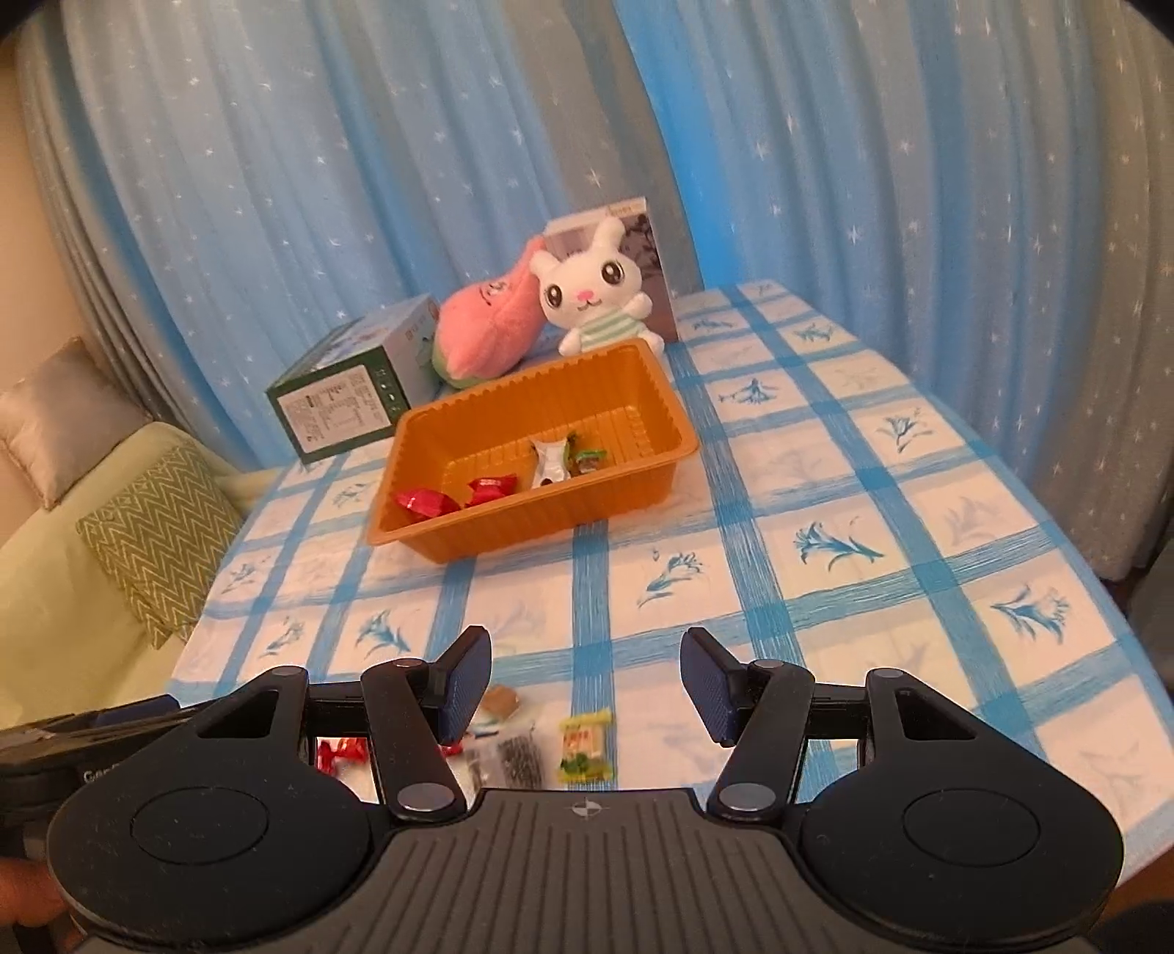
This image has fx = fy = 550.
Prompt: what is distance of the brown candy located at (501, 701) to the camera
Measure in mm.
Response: 325

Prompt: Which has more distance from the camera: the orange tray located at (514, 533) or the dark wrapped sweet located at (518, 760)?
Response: orange tray

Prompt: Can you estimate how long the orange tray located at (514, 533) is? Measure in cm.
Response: 27

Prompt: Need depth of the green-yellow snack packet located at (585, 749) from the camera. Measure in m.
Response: 0.28

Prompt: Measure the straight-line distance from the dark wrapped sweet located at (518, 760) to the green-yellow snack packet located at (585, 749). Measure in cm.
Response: 4

